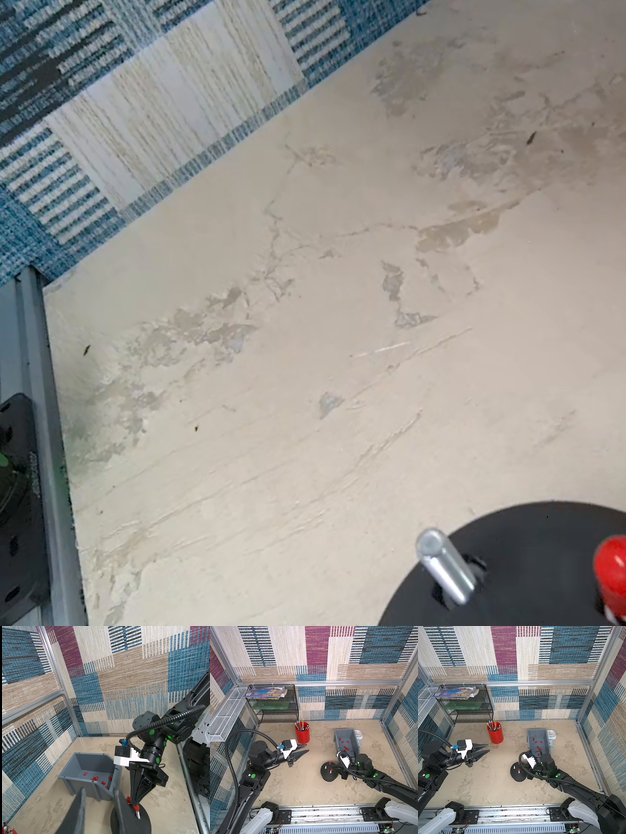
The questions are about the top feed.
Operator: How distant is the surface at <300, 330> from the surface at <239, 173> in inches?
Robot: 9.8 inches.
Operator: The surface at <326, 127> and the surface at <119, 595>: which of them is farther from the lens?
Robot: The surface at <326, 127>.
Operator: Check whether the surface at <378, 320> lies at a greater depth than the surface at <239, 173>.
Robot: Nope.
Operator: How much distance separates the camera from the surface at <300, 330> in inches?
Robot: 16.4 inches.
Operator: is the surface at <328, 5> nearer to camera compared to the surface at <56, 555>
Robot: Nope.
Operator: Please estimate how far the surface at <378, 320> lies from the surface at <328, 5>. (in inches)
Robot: 17.6 inches.
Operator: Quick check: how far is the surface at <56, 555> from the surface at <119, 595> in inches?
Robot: 2.8 inches.
